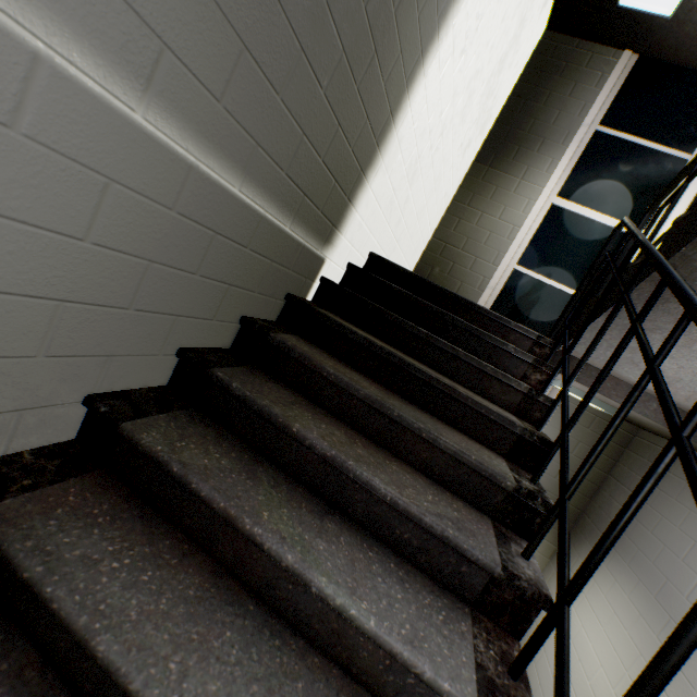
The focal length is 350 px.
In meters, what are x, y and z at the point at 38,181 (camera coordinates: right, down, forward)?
(-0.65, -0.35, 0.74)

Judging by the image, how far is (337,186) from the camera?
1.79 metres

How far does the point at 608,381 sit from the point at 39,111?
3080 millimetres

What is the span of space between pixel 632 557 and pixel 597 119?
4530mm

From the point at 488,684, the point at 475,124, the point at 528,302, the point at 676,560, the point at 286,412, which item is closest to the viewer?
the point at 488,684

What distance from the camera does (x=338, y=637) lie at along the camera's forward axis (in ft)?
2.94

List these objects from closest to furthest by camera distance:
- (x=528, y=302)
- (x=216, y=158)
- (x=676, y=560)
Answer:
(x=216, y=158), (x=676, y=560), (x=528, y=302)

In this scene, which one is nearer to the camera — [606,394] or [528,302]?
[606,394]

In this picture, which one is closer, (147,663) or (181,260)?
(147,663)

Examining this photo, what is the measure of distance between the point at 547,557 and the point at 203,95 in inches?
199

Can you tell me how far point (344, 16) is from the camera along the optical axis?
1.25 metres

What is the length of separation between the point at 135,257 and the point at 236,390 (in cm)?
55

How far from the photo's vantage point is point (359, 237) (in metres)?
2.40

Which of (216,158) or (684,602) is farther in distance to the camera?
(684,602)

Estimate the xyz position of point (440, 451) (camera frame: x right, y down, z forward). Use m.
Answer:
(0.37, 0.42, 1.41)

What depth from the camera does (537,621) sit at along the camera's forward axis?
357 centimetres

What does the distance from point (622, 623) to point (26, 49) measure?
4.24 m

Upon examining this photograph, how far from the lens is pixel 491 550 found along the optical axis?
1104 mm

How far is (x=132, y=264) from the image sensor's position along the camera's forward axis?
1.02 metres

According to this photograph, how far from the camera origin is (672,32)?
11.2 feet

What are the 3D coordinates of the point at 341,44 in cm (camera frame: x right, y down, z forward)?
(-3, -114, 130)

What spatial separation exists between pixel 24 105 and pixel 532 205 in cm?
451

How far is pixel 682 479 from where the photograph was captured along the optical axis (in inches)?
112
